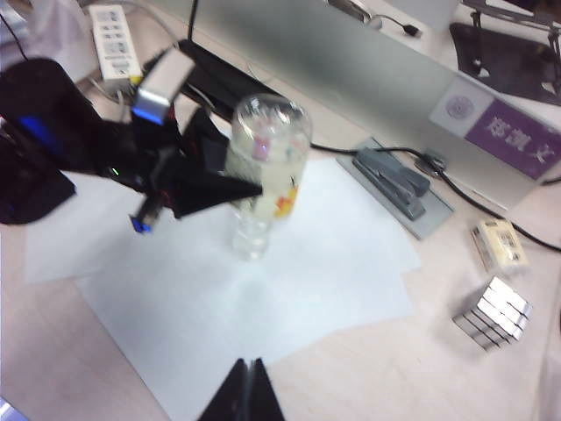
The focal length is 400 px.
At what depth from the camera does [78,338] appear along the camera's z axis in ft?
1.43

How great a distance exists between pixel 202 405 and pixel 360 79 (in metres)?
0.51

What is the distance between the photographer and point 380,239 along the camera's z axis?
57.8 centimetres

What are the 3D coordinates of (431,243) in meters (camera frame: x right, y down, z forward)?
(0.216, 0.051, 0.593)

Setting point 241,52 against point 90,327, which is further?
point 241,52

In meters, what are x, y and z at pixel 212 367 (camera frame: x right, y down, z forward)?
(-0.081, 0.176, 0.445)

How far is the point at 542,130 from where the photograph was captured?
528 millimetres

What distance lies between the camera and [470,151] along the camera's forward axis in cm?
61.4

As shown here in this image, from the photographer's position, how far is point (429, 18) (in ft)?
2.12

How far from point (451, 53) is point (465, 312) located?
0.50 m

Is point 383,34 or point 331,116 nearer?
point 383,34

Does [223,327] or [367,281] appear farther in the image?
[367,281]

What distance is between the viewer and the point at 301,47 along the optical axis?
2.161 feet

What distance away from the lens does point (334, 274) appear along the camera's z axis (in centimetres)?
53.5

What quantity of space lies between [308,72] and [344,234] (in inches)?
11.72

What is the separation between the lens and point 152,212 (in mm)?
341

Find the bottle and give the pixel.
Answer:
(262, 167)

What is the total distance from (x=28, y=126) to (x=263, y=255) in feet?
1.00
